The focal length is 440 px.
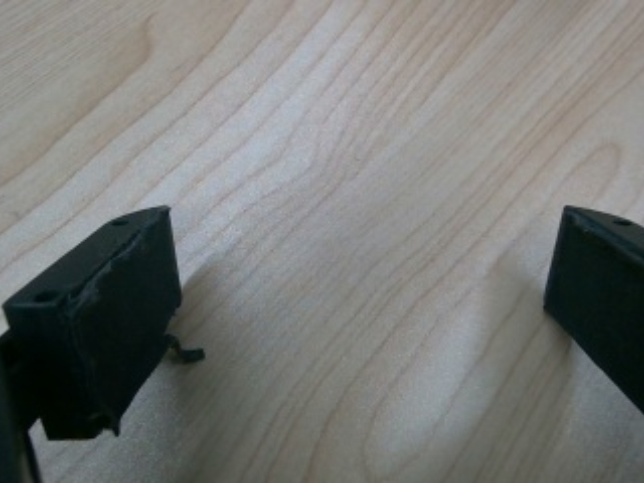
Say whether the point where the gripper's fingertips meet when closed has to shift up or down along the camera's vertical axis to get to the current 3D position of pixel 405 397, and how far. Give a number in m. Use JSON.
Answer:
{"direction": "down", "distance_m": 0.030}

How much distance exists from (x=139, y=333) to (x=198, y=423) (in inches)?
1.03

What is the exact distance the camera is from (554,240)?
104mm

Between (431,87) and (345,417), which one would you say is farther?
(431,87)

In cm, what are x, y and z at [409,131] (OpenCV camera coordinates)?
(2.4, -3.0, 11.8)

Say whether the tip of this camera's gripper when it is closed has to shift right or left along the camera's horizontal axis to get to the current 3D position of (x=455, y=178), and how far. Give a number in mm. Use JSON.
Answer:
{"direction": "right", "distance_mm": 22}

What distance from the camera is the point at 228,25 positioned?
13.5 centimetres

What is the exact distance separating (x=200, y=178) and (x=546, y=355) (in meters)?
0.09

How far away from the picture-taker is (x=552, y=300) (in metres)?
0.09

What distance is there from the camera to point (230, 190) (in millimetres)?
111

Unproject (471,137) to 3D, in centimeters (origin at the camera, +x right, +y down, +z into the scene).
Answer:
(4.1, -2.8, 11.7)

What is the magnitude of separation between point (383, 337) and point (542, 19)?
0.373 feet

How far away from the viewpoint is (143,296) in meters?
0.08

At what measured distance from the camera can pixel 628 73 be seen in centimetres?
12.5

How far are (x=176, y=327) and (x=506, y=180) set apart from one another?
0.09 metres

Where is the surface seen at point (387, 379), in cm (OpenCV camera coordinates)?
(1.4, 2.9, 9.2)

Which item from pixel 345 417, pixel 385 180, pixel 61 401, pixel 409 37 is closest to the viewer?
pixel 61 401

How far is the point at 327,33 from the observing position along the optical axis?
13.3cm

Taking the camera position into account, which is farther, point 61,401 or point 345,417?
point 345,417

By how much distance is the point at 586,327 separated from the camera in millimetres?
76

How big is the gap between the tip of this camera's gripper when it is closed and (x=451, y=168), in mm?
30

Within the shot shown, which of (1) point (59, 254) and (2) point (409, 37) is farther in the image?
(2) point (409, 37)

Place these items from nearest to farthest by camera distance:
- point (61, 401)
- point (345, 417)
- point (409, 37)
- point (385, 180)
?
point (61, 401)
point (345, 417)
point (385, 180)
point (409, 37)

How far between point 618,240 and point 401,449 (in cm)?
5.5

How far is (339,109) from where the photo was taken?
121 mm

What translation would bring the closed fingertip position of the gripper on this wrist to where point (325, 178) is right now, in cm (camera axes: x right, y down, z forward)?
(-1.2, -1.8, 0.1)

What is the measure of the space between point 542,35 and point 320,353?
0.384 ft
